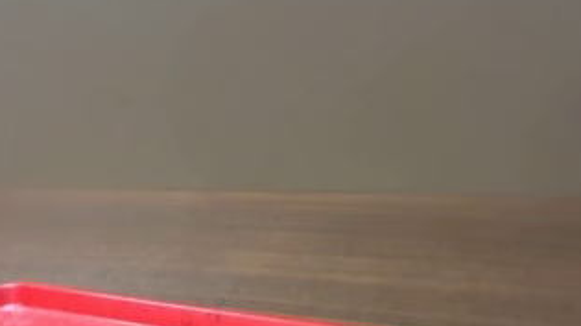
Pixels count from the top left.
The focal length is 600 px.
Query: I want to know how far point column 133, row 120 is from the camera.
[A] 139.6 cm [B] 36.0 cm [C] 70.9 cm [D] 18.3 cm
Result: C
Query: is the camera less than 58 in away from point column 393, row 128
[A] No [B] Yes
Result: B
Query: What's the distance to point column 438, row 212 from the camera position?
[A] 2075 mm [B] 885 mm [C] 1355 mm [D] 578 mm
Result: D
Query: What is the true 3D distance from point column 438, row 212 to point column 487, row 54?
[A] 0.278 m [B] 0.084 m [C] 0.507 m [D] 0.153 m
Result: D
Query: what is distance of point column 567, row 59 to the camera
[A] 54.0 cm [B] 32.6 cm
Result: A
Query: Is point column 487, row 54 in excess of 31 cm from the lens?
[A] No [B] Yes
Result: B
